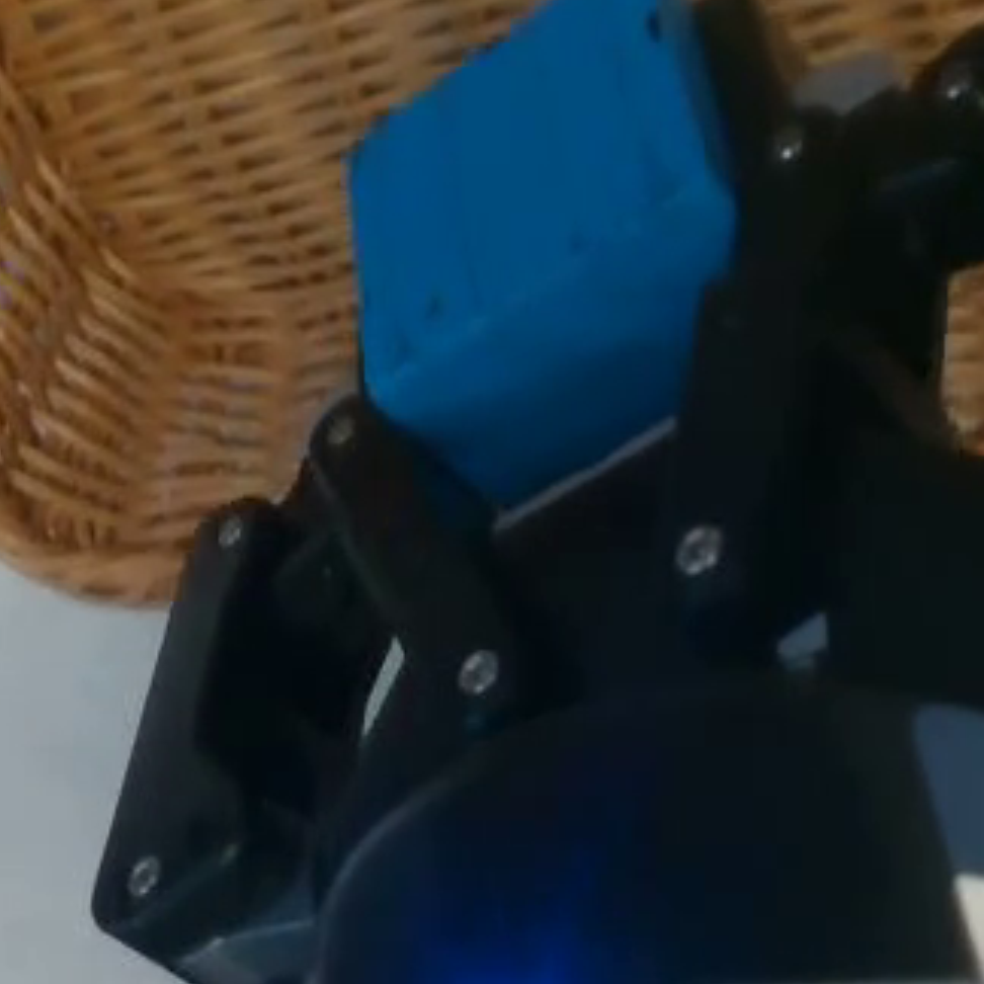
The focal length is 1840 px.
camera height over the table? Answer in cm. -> The camera is at 30.2 centimetres.
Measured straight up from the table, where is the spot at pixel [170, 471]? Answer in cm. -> It's 4.2 centimetres up.
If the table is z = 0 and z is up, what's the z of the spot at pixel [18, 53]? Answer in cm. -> It's 1.6 centimetres up.
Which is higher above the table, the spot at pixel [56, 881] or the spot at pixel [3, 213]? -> It's the spot at pixel [3, 213].
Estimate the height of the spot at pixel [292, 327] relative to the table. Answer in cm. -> Its height is 1.6 centimetres.
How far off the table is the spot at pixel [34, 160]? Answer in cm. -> Its height is 1.8 centimetres.
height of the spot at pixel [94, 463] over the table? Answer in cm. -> Its height is 4.3 centimetres.
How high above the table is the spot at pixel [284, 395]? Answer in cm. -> Its height is 2.9 centimetres.
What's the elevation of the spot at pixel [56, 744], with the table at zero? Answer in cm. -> Its height is 0.0 centimetres.
